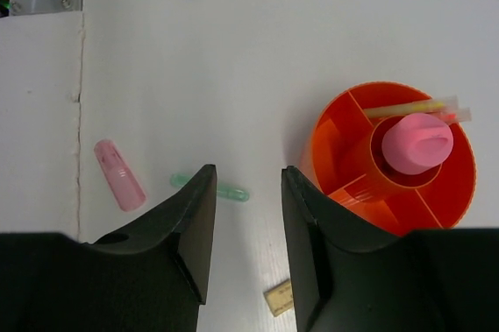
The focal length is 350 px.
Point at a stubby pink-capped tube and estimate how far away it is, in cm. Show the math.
Position in the image: (128, 192)
Endpoints: (107, 180), (130, 169)
Apparent span = sqrt((130 - 107)**2 + (180 - 169)**2) = 25 px
Physical span ~ 2.6 cm
Distance from the camera = focal length * physical span / apparent span = 350 * 2.6 / 25 = 36.4 cm
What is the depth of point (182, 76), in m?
0.418
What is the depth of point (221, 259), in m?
0.353
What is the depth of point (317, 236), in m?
0.078
